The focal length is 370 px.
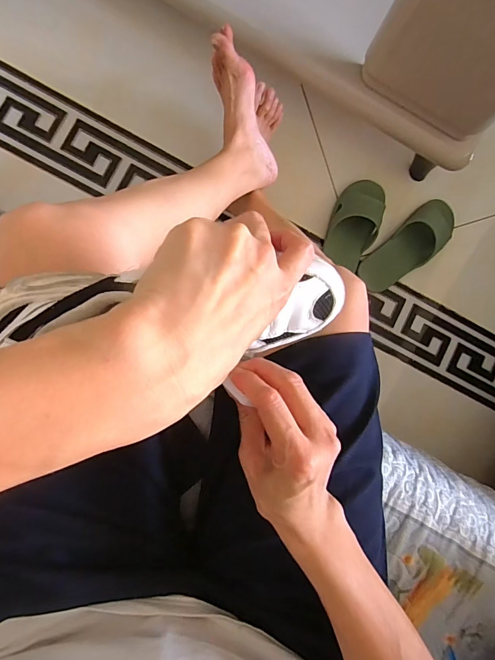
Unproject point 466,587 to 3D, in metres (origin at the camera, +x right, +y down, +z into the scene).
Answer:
(0.246, 0.288, 0.412)

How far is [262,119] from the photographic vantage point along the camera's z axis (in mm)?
650

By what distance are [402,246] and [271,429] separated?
636mm

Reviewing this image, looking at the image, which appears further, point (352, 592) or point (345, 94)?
point (345, 94)

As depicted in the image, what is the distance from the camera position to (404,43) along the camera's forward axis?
1.838 ft

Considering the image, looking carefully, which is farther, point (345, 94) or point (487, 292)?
point (487, 292)

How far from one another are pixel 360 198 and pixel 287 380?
0.615 metres

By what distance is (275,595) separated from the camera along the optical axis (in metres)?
0.337

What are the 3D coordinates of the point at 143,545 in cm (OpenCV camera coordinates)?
(-9.5, 19.7, 33.7)

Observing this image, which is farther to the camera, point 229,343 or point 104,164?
point 104,164

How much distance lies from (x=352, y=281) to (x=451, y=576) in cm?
35.3

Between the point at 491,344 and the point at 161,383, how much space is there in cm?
90.5

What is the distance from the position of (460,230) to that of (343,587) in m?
1.310

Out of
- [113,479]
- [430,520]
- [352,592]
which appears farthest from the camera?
[430,520]

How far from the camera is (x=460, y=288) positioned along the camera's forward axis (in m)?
1.223

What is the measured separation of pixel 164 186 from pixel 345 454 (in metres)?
0.363

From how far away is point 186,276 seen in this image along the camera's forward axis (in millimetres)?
166

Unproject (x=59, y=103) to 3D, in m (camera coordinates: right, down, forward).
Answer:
(-0.364, -0.440, 0.713)

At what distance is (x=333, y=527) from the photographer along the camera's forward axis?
0.908 ft

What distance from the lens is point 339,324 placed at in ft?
1.162

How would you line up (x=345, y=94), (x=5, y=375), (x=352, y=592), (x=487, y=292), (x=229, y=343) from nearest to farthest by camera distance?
(x=5, y=375) → (x=229, y=343) → (x=352, y=592) → (x=345, y=94) → (x=487, y=292)

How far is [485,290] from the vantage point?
1.118m

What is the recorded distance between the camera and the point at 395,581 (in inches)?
16.44
